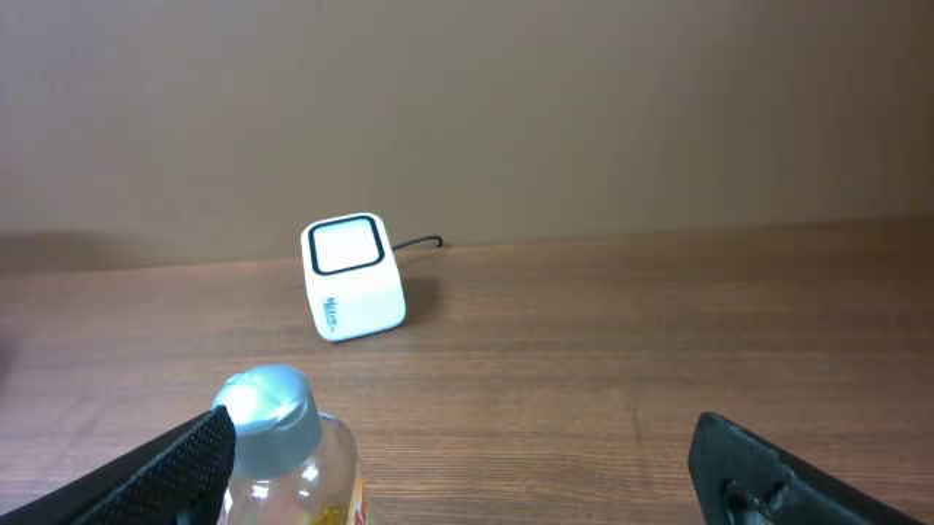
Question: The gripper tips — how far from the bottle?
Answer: Roughly 3.5 in.

